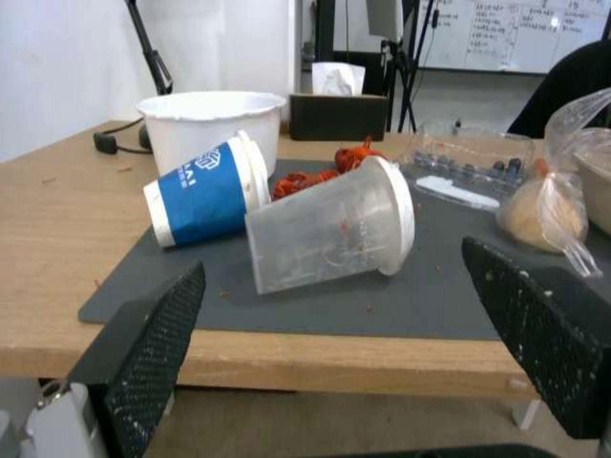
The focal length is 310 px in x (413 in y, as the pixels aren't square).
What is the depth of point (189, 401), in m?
1.157
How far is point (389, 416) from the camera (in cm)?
113.9
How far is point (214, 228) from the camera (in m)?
0.347
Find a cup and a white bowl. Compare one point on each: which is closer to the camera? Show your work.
Cup: pixel (344, 226), depth ≈ 27.0 cm
White bowl: pixel (188, 123), depth ≈ 40.3 cm
Depths: 27.0 < 40.3
Closer to the camera: cup
